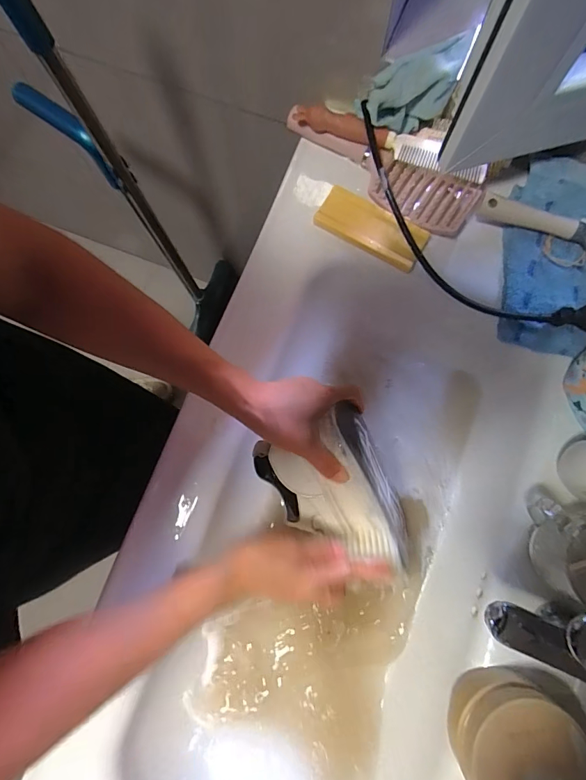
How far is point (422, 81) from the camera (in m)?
0.438
